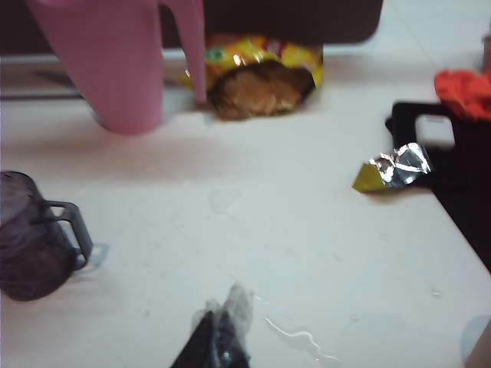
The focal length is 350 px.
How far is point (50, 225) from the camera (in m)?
0.314
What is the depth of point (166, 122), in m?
0.535
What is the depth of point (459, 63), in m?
0.634
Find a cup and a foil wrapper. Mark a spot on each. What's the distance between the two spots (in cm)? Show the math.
Cup: pixel (31, 237), depth ≈ 29.4 cm
Foil wrapper: pixel (394, 169), depth ≈ 40.3 cm
Offset in the image plane ≈ 35.6 cm
Depth offset = 40.3 - 29.4 = 10.9 cm
Straight-line distance = √(offset in the image plane² + depth offset²) = √(35.6² + 10.9²) = 37.2 cm
